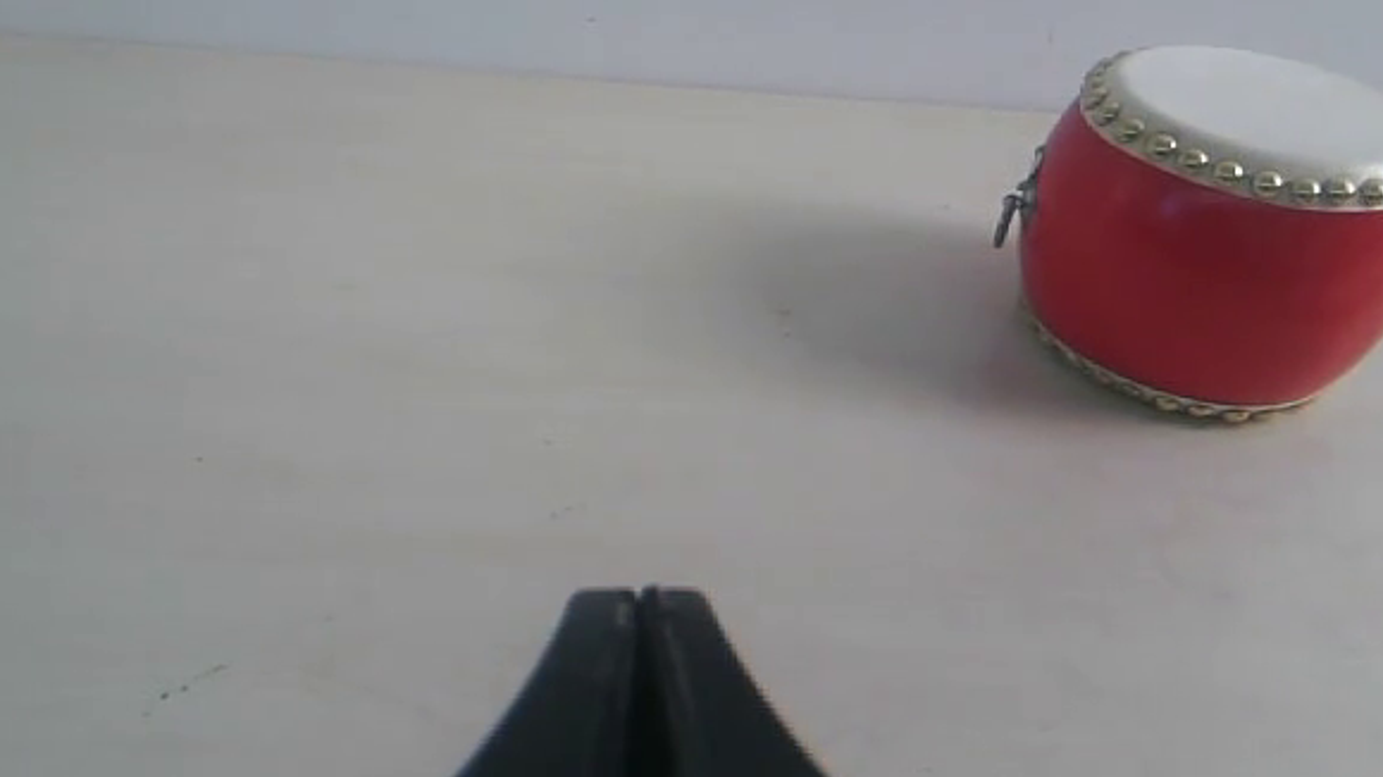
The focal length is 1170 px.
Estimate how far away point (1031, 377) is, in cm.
46.3
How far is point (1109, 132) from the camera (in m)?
0.42
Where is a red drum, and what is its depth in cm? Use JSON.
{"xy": [1210, 206], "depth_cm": 39.4}
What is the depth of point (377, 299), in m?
0.48
